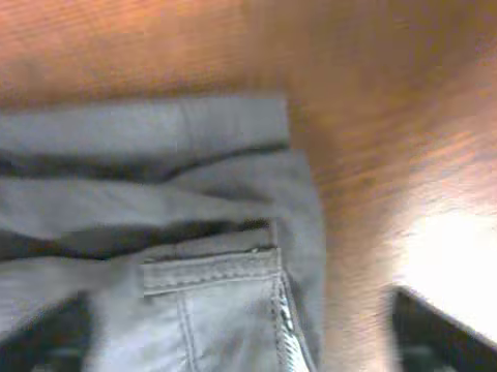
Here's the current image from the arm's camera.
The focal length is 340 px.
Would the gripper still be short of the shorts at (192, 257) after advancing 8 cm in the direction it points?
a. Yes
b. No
b

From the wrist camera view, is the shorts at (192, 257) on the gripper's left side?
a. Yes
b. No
a

